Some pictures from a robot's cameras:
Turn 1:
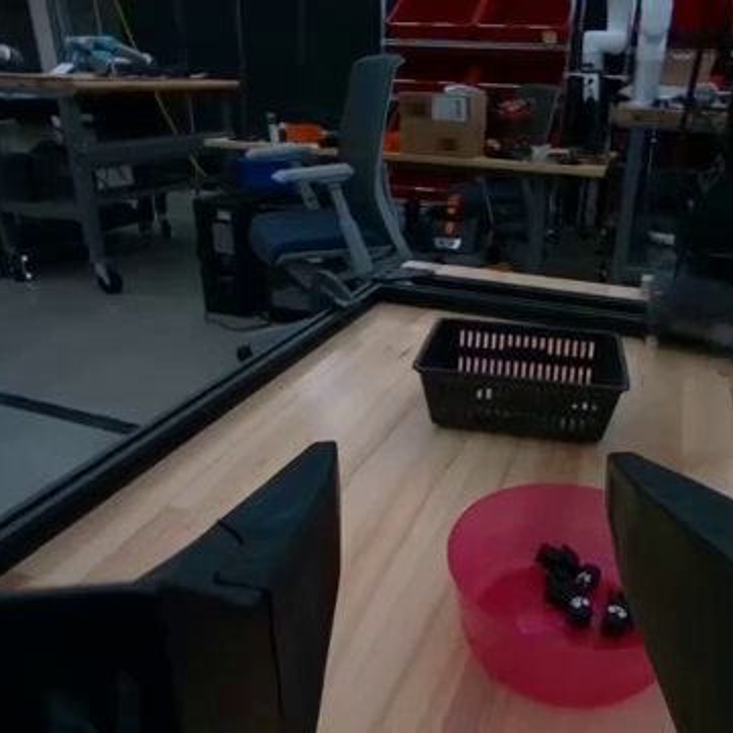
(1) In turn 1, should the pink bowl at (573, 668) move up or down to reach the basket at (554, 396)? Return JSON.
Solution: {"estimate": "up"}
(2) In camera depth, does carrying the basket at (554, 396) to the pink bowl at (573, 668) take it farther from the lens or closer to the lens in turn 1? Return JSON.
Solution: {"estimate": "closer"}
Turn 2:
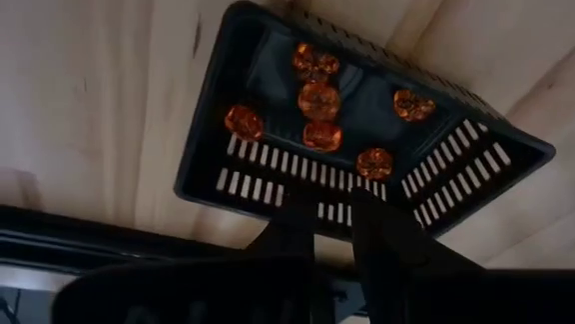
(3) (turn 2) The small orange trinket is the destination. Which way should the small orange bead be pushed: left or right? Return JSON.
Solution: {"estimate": "right"}
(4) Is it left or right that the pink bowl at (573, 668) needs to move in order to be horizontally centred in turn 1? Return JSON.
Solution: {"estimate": "left"}
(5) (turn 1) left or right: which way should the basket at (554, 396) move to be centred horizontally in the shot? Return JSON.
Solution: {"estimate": "left"}
